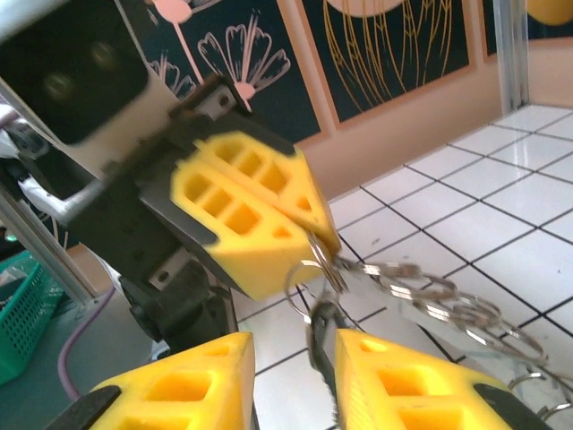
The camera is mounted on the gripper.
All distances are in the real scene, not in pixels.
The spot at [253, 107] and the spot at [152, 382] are 65 cm apart.
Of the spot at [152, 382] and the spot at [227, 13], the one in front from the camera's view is the spot at [152, 382].
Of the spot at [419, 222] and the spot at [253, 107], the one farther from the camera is the spot at [253, 107].
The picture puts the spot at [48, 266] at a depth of 66 cm.
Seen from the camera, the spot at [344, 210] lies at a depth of 65 cm.
